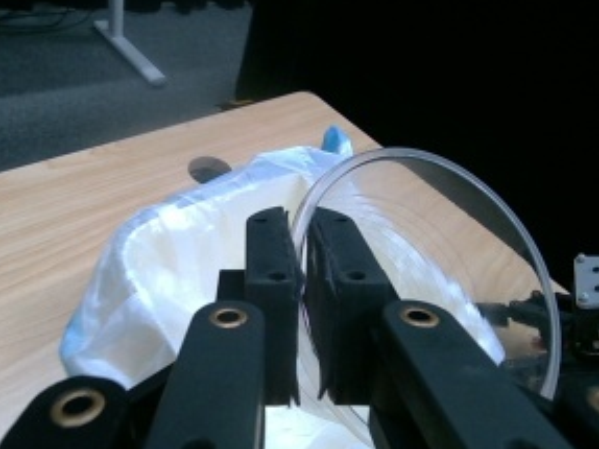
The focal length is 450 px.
| farther item, the point at x=88, y=366 vs the point at x=32, y=230 | the point at x=32, y=230 |
| point-to-point distance the point at x=1, y=274–the point at x=253, y=147 | 308 mm |
| deeper of the point at x=253, y=147 and the point at x=188, y=7 | the point at x=188, y=7 |
| camera-to-point at x=220, y=130 distance | 546 mm |
